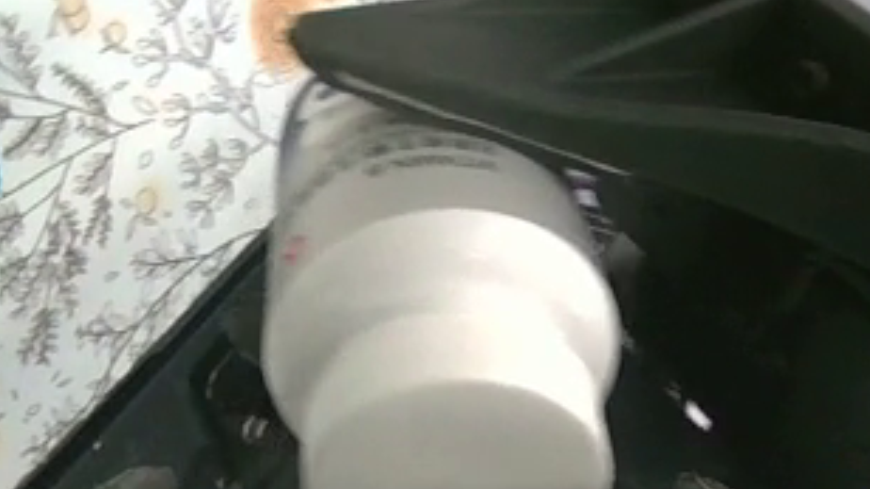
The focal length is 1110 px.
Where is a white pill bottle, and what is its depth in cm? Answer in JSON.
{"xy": [439, 349], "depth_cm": 13.2}
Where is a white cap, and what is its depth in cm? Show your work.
Pixel: (459, 448)
Opposite edges: (304, 456), (608, 438)
Apparent size = √((608 − 304)² + (456 − 438)²) = 305 px
Actual size ≈ 3.7 cm
Depth = focal length × actual size / apparent size = 1110 × 3.7 / 305 = 13.5 cm
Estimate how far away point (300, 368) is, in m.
0.145
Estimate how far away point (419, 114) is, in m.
0.164
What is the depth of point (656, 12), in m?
0.191
